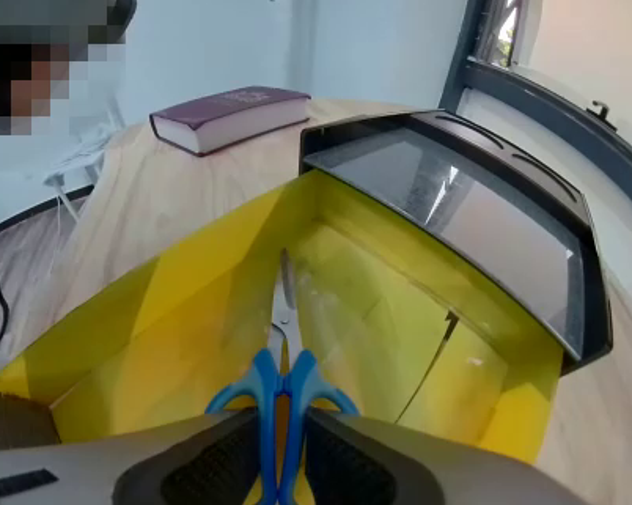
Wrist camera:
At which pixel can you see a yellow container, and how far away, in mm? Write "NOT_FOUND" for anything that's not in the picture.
(172, 317), 127 mm
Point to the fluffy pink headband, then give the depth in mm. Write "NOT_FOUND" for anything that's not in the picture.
NOT_FOUND
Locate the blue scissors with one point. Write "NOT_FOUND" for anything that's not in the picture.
(283, 376)
